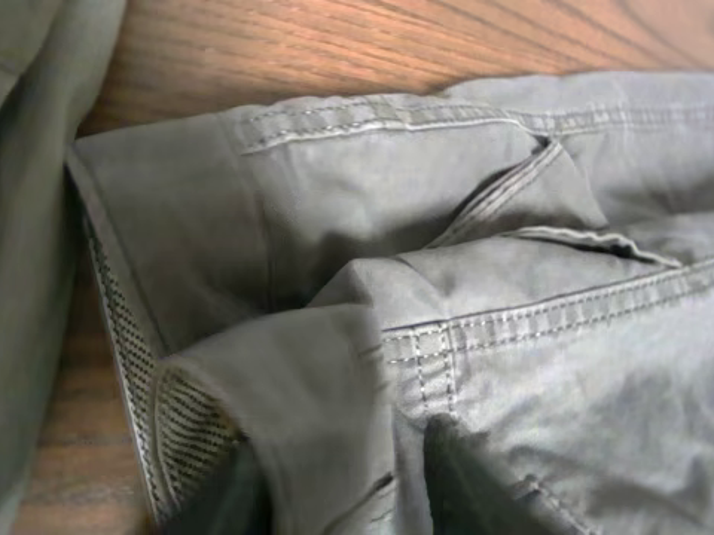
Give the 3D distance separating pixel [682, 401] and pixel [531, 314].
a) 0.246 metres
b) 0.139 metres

b) 0.139 metres

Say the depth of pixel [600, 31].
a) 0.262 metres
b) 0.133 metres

a) 0.262 metres

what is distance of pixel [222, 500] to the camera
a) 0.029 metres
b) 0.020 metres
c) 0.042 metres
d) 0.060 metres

d) 0.060 metres

